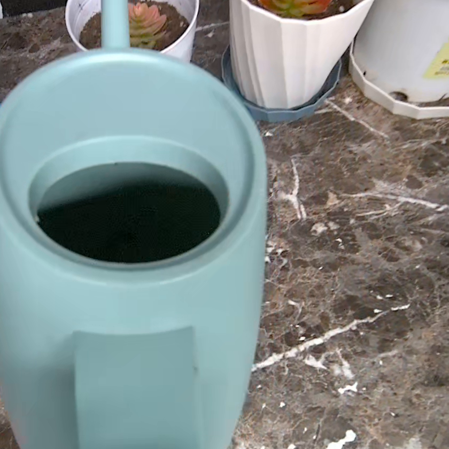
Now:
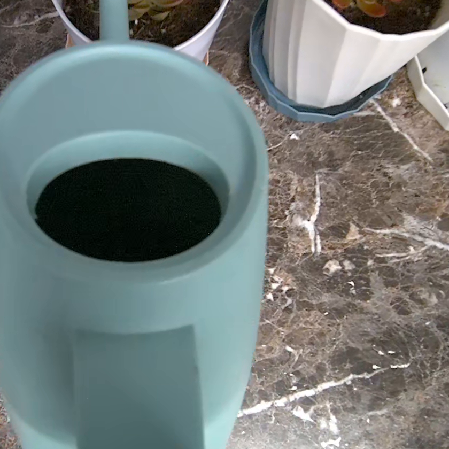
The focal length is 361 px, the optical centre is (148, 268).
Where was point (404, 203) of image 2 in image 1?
[372, 171]
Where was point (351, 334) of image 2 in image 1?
[347, 283]
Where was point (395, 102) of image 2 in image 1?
[347, 100]
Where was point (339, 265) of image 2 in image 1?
[325, 227]
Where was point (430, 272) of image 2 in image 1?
[409, 223]
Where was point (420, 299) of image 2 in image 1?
[405, 246]
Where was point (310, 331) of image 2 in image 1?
[308, 284]
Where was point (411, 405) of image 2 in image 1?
[420, 343]
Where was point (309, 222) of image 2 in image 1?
[292, 195]
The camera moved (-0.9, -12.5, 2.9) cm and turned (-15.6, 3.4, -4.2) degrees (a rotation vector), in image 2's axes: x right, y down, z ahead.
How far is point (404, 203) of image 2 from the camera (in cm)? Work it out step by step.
Same point in image 1: (372, 171)
Lens distortion: small, but non-square pixels can throw off triangulation
Depth by eye ≈ 33.1 cm
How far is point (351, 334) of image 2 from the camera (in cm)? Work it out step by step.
Same point in image 1: (347, 283)
Lens distortion: small
Corrected for the turn = (347, 283) rotated by (15.6, -3.4, 4.2) degrees = (326, 198)
Parallax in y = 198 - 334 = -136 px
Pixels from centre = 198 - 268 = -70 px
Depth = (focal length · move down - pixels from centre · move ahead) / parallax = (361 · (-12.5) - (-70) · 2.9) / (-136) = (-4512.5 - (-203)) / (-136) = -4309.5 / (-136) = 31.7 cm
